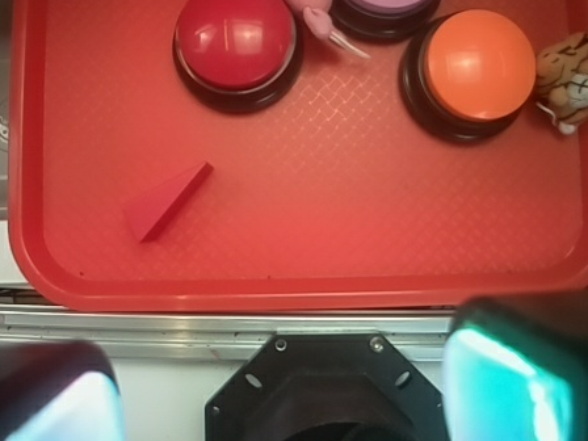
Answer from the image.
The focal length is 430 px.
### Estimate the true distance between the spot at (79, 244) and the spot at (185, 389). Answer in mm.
Somewhere around 119 millimeters.

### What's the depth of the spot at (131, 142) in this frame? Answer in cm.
The depth is 29.0 centimeters.

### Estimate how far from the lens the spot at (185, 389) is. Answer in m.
Depth: 0.283 meters.

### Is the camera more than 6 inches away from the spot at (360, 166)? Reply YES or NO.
YES

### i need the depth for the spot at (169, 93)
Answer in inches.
Around 11.5 inches.

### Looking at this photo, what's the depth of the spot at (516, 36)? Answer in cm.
Roughly 26.3 centimeters.

